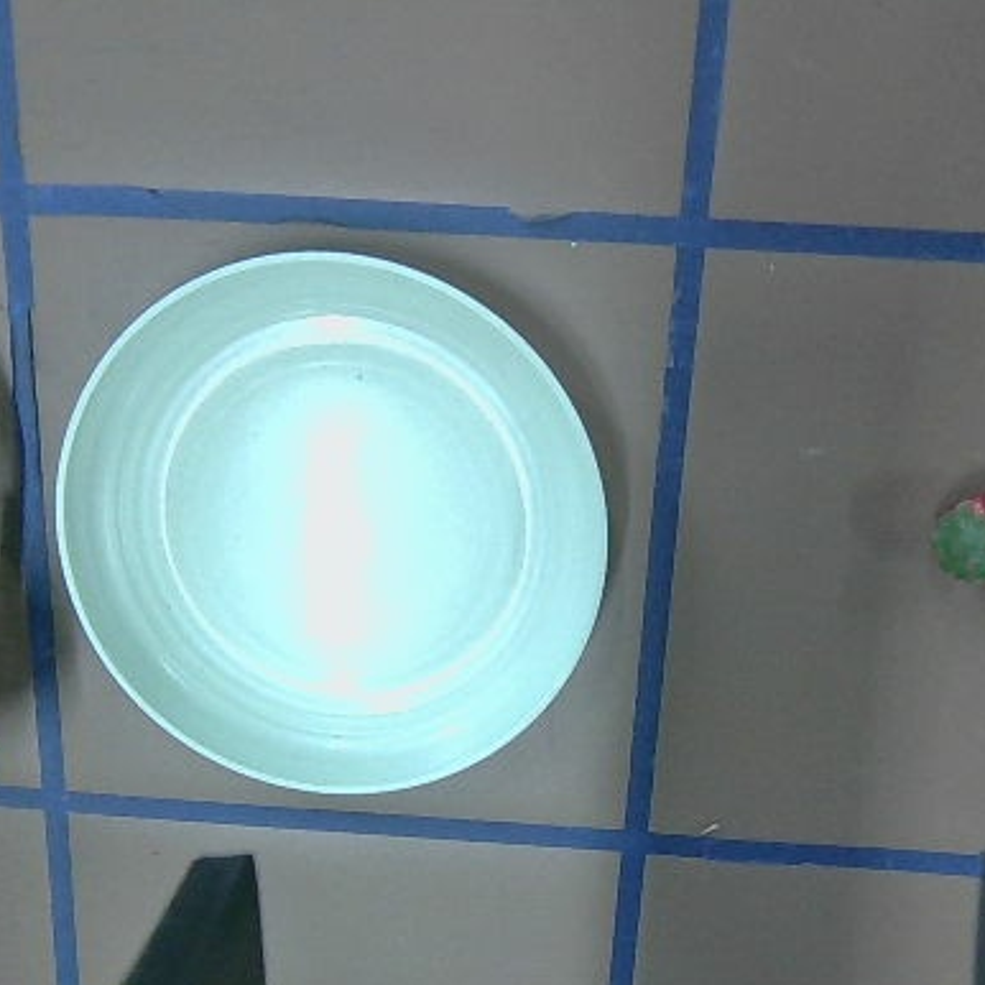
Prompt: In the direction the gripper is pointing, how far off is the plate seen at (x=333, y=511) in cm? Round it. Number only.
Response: 28

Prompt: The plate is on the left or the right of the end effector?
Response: left

